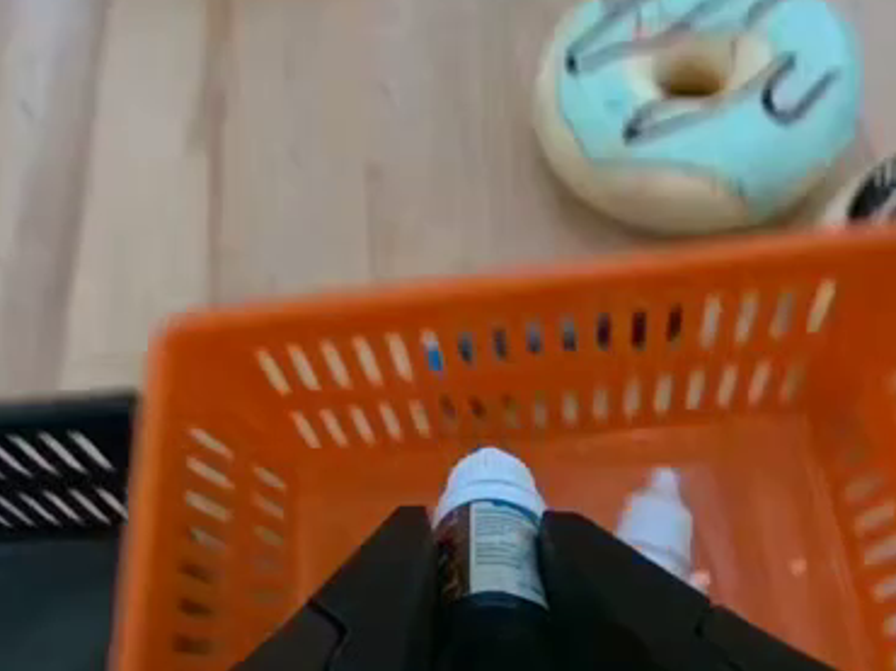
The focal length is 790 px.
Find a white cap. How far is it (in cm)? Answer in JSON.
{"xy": [487, 478], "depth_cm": 11.3}
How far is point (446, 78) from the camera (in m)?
0.25
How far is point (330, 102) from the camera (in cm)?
25.3
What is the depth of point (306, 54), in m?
0.27
